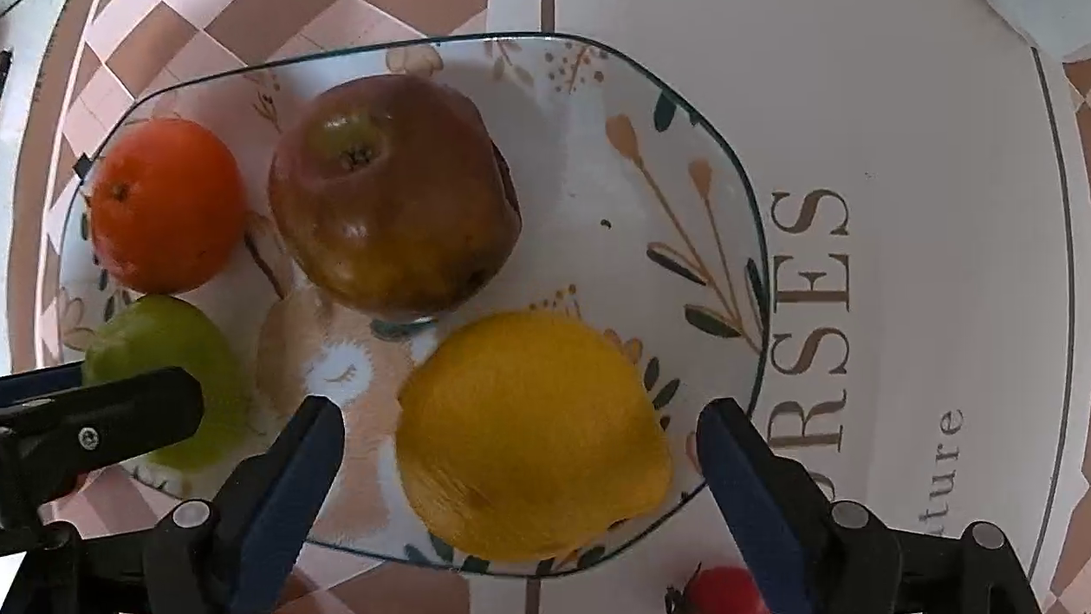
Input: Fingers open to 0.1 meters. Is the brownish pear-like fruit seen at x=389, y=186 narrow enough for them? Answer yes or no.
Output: yes
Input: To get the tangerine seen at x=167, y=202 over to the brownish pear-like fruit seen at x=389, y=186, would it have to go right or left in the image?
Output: right
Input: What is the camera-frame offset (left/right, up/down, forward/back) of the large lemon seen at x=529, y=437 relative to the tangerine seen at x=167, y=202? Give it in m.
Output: 0.111 meters to the right, 0.053 meters down, 0.039 meters back
